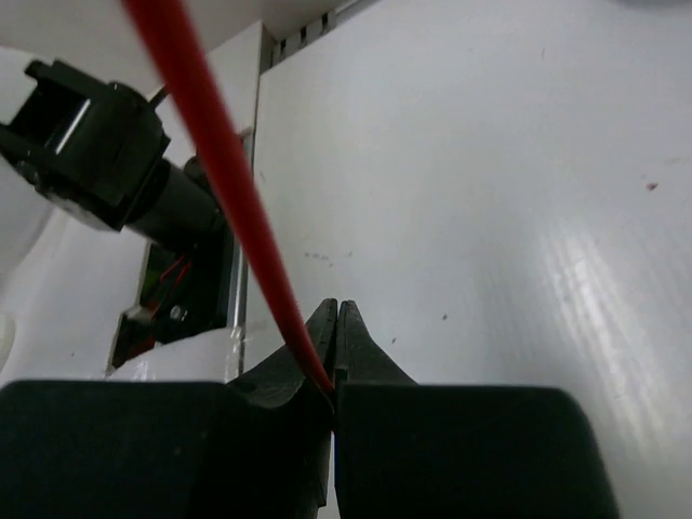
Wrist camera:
Does the spot at (138, 230) lie farther from the camera than the spot at (58, 194)? (yes/no)
yes

Depth-wise, which is further back, the spot at (614, 300) or the spot at (61, 17)?
the spot at (61, 17)

3 inches — is the spot at (330, 316) closer than that to the camera? (yes/no)
no

need distance the spot at (138, 230) to the spot at (614, 300)
I need it in inches.
12.1 inches

What's the range from the camera to the spot at (638, 414), in inches?
6.6 inches

What distance separates the spot at (463, 137) from the camera, in inches?
10.9 inches

